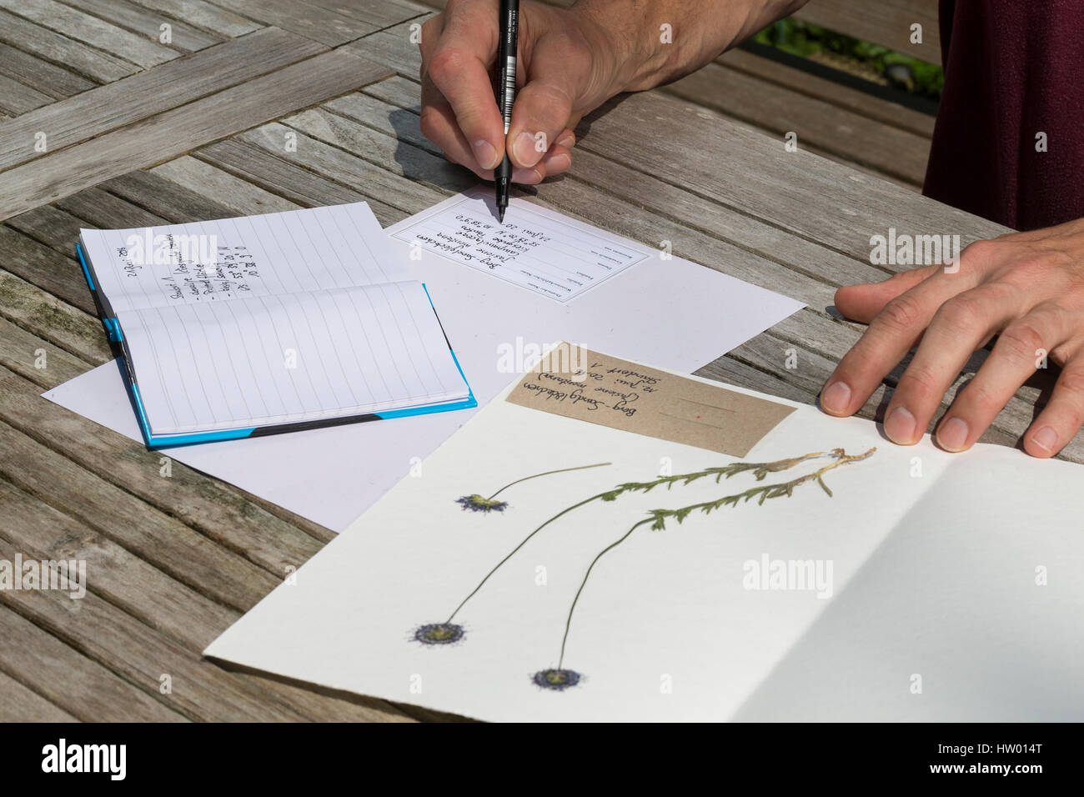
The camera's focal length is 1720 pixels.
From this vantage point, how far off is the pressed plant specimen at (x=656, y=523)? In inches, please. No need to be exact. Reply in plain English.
In camera coordinates, the pressed plant specimen at (x=656, y=523) has a depth of 26 inches.

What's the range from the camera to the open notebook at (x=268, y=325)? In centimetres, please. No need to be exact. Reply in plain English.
The open notebook at (x=268, y=325) has a depth from the camera of 76 centimetres.

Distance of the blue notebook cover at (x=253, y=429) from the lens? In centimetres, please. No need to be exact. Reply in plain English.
The camera sees the blue notebook cover at (x=253, y=429) at a depth of 71 centimetres.

